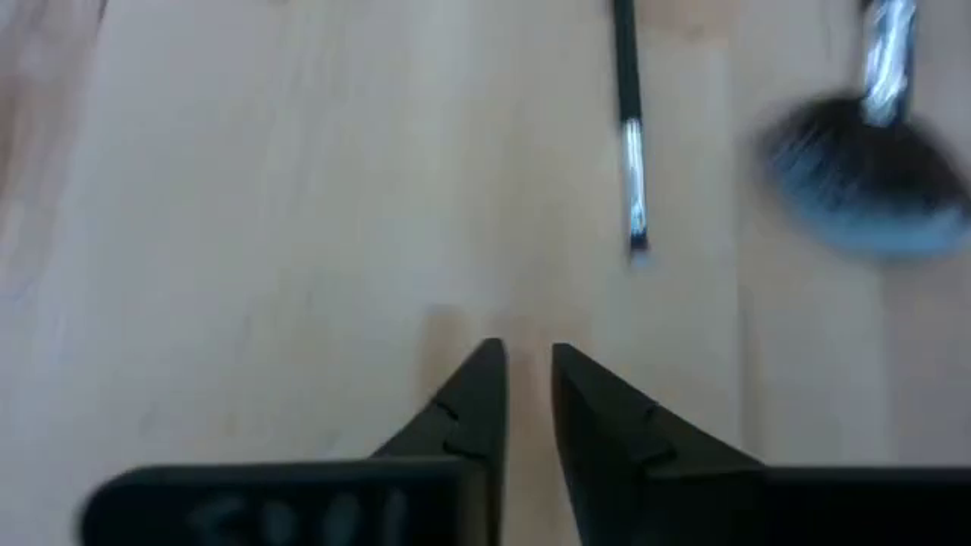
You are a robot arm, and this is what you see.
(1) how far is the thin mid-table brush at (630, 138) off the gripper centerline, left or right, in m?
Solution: 0.03 m to the right
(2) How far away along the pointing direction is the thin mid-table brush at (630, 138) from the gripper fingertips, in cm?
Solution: 5 cm
